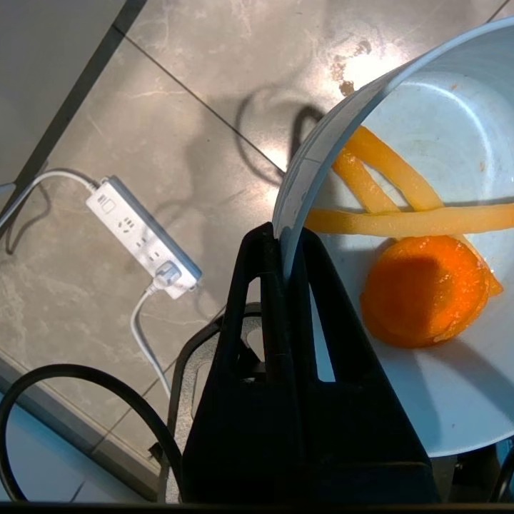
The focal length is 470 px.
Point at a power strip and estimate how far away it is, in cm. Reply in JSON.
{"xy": [123, 216], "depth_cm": 72.8}
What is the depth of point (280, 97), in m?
0.664
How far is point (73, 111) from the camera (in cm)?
71.4
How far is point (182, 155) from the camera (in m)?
0.711
